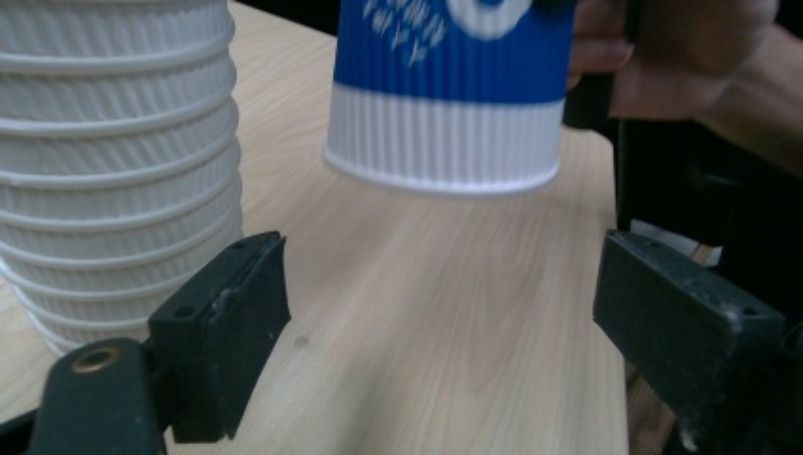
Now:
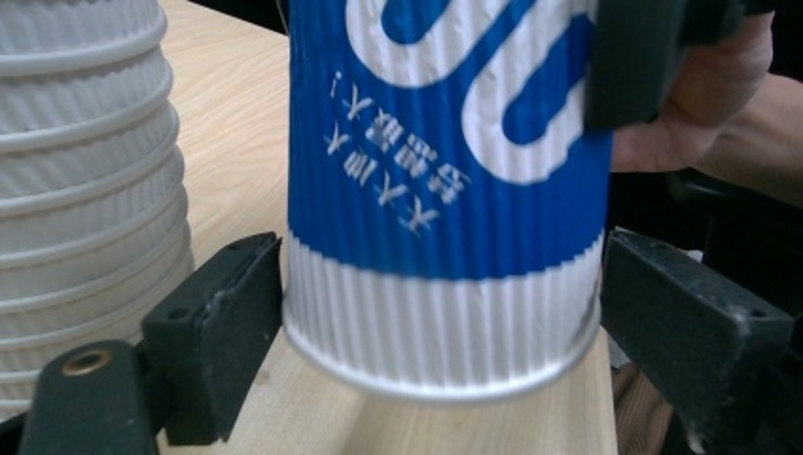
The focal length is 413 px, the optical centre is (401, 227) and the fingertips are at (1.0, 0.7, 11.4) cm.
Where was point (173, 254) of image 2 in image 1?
[229, 229]
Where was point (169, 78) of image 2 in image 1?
[233, 76]
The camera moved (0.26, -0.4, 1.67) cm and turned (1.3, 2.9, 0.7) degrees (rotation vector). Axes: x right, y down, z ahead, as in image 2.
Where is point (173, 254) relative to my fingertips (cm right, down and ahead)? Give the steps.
Same point in image 1: (229, 229)
Lens distortion: small
Corrected for the turn = (229, 229) rotated by (-1.3, -2.9, -0.7) degrees = (204, 241)
Parallax in x = 204 - 173 = 31 px
Pixels from centre = 204 - 401 = -197 px
Depth = (focal length * move right - pixels from centre * move ahead) / parallax = (413 * 0.26 - (-197) * 1.67) / 31 = (107.38 - (-328.99)) / 31 = 436.37 / 31 = 14.1 cm
Right of the camera = (x - centre x) * depth / focal length = (173 - 401) * 14.1 / 413 = -7.8 cm
Down from the camera = (y - centre y) * depth / focal length = (254 - 227) * 14.1 / 413 = 0.9 cm
Offset = (right, down, depth) - fingertips = (-7.8, 0.9, 14.1) - (1.0, 0.7, 11.4) = (-8.8, 0.2, 2.7) cm
Would the fingertips close on that exact spot? no
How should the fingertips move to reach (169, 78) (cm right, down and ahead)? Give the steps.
Same point in image 1: (233, 76)
Lens distortion: small
Corrected for the turn = (233, 76) rotated by (-1.3, -2.9, -0.7) degrees = (208, 86)
Parallax in x = 208 - 169 = 39 px
Pixels from centre = 208 - 401 = -193 px
Depth = (focal length * move right - pixels from centre * move ahead) / parallax = (413 * 0.26 - (-193) * 1.67) / 39 = (107.38 - (-322.31)) / 39 = 429.69 / 39 = 11.0 cm
Right of the camera = (x - centre x) * depth / focal length = (169 - 401) * 11.0 / 413 = -6.2 cm
Down from the camera = (y - centre y) * depth / focal length = (78 - 227) * 11.0 / 413 = -4.0 cm
Offset = (right, down, depth) - fingertips = (-6.2, -4.0, 11.0) - (1.0, 0.7, 11.4) = (-7.2, -4.7, -0.4) cm
Would the fingertips close on that exact spot? no
